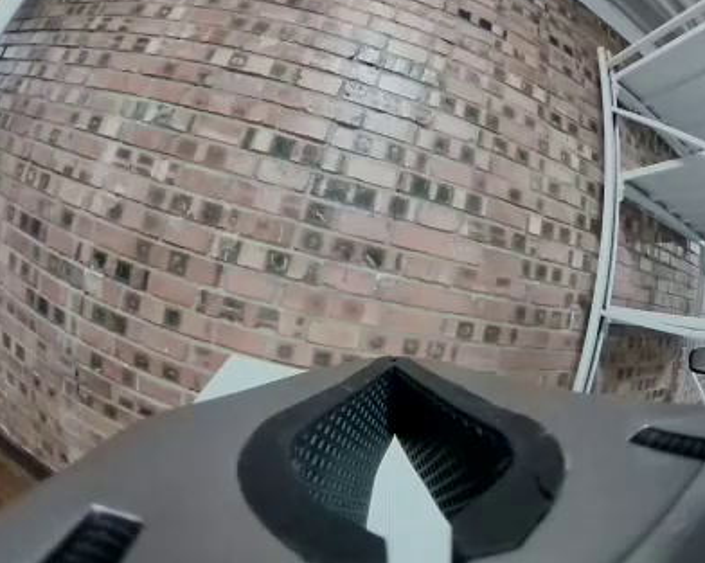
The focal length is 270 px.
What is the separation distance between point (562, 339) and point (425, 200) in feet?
1.895

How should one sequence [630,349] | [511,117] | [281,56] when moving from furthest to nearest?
[630,349], [511,117], [281,56]

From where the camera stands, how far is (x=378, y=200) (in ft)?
1.872

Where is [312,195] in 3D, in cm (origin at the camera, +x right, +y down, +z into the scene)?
(-8.9, -18.0, 55.7)

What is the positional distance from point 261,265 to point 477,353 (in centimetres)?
54.0

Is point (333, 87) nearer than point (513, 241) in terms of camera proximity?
Yes

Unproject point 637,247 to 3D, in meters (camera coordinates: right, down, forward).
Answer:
(1.019, -0.060, 0.668)

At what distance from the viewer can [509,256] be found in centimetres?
61.4

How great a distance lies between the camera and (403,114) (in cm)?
54.9

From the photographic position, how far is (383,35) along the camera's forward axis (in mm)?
514

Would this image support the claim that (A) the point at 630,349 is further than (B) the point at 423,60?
Yes

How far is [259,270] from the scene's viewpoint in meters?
0.567

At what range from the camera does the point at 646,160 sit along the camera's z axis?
0.635 m

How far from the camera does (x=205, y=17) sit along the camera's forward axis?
46.9cm

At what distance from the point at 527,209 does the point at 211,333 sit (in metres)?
0.816

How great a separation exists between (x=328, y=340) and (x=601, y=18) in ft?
5.733

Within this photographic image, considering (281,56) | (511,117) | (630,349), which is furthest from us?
(630,349)

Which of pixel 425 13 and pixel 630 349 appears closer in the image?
pixel 425 13

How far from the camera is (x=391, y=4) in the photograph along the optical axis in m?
0.500

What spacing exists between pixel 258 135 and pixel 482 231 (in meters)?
0.569

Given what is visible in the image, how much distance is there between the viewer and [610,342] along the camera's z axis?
690 millimetres

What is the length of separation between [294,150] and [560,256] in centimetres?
75.4

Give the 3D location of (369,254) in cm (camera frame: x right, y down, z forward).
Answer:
(3.6, -5.7, 58.3)
